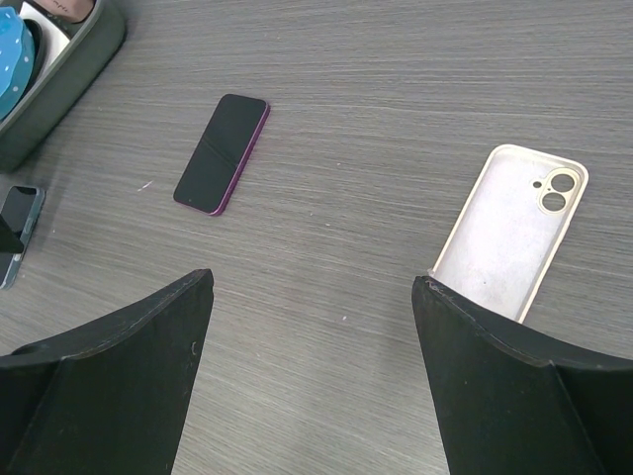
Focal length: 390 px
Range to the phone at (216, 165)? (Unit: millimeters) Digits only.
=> 437
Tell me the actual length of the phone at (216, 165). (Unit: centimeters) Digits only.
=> 14.2
